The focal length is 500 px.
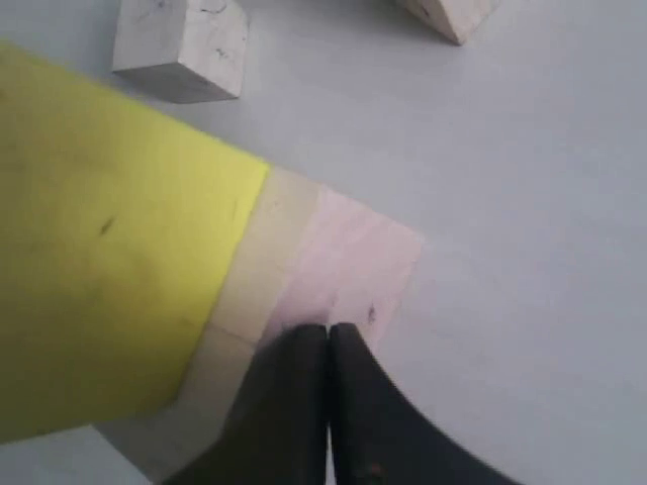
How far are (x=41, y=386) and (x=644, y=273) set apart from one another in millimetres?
154

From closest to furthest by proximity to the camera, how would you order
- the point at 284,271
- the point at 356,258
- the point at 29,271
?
1. the point at 29,271
2. the point at 284,271
3. the point at 356,258

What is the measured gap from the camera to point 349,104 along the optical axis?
0.662ft

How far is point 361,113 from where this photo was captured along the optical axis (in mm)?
198

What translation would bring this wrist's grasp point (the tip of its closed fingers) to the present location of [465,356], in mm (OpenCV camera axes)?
(46, 10, 46)

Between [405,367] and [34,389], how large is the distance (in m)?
0.121

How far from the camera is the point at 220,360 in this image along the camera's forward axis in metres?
0.111

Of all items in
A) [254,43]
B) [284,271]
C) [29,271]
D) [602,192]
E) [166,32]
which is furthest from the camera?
[254,43]

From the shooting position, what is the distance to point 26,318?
0.079 metres

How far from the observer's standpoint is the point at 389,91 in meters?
0.194

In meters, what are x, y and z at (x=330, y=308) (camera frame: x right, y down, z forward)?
(0.002, 0.022, 0.130)

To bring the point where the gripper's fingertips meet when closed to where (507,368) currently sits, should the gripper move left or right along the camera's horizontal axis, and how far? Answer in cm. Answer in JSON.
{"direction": "right", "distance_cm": 5.7}

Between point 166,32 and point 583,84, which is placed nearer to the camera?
point 583,84

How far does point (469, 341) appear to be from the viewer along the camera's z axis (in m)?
0.166

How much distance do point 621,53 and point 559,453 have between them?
0.125m

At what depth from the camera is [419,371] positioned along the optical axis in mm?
172

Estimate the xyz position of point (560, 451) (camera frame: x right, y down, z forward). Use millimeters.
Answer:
(71, 67, 149)

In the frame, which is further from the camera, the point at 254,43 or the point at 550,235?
the point at 254,43

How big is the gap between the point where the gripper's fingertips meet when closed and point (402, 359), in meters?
0.062

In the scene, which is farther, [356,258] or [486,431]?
[486,431]

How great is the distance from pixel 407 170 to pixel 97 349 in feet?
0.415

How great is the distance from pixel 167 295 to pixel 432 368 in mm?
103

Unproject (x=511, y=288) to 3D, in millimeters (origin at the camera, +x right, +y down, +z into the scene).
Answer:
(61, 21, 163)

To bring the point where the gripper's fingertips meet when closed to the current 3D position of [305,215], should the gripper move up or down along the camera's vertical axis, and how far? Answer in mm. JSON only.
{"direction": "up", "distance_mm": 35}

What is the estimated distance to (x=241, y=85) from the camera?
0.227 m

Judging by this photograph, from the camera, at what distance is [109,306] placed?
91mm
